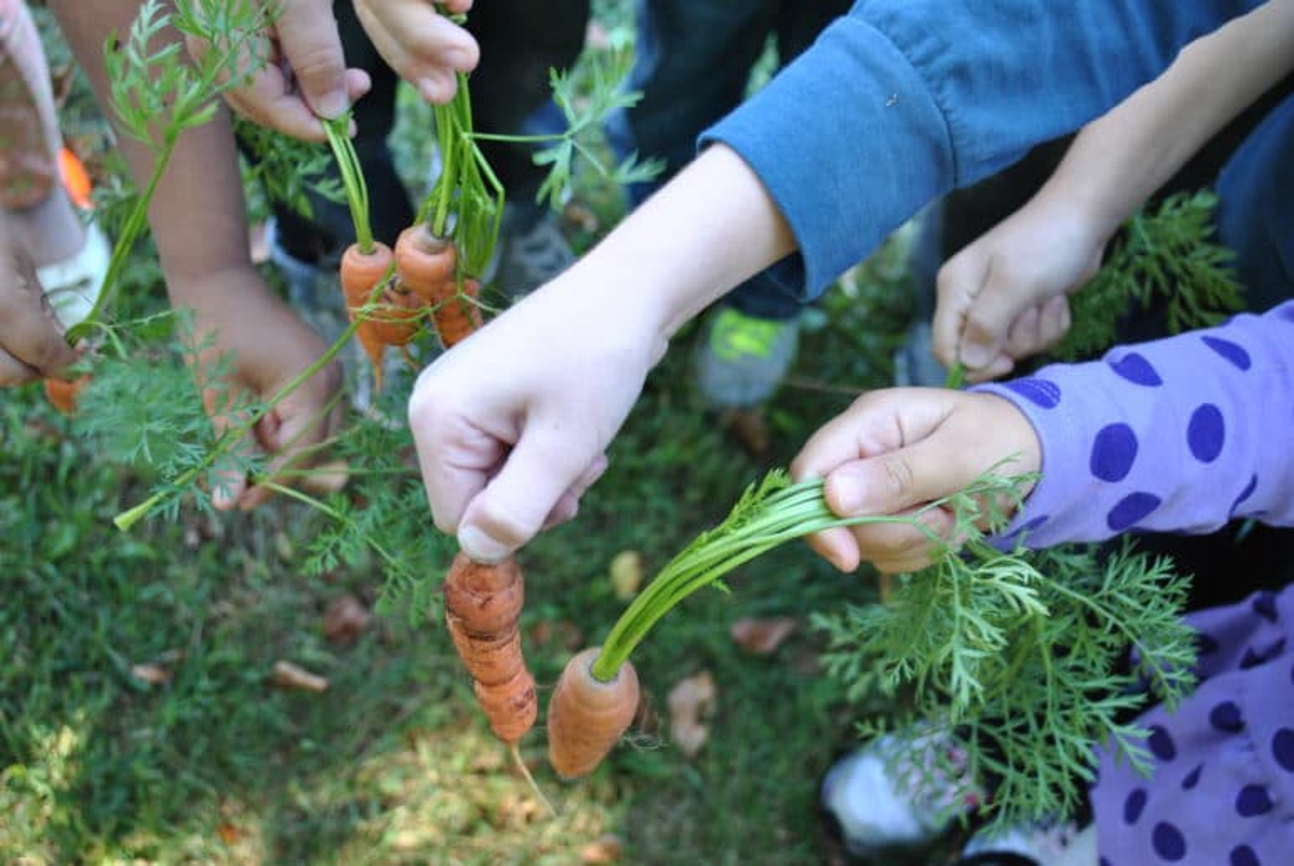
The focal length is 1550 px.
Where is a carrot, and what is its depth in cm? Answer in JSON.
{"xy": [492, 641], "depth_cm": 61.8}
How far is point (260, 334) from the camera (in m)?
0.69
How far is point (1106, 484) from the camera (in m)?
0.57
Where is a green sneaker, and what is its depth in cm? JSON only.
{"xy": [744, 358], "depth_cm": 98.4}
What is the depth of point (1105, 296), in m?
0.73
